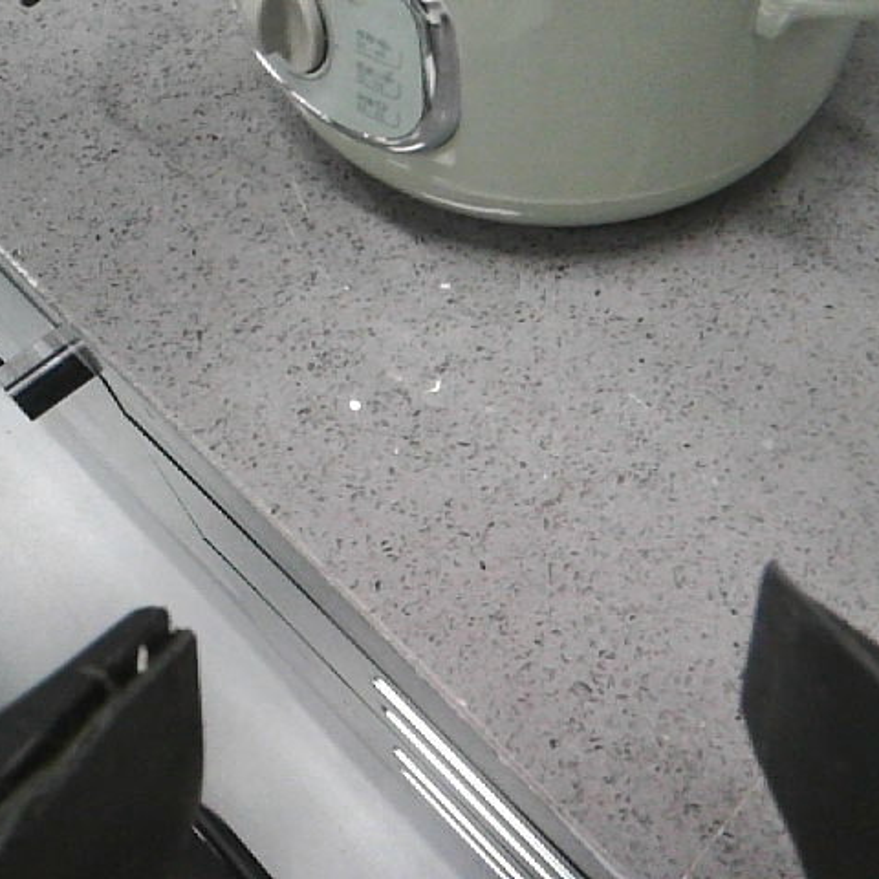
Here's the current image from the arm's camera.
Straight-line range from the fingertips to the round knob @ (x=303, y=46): 243 mm.
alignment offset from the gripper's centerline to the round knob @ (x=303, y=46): Left: 53 mm, up: 81 mm.
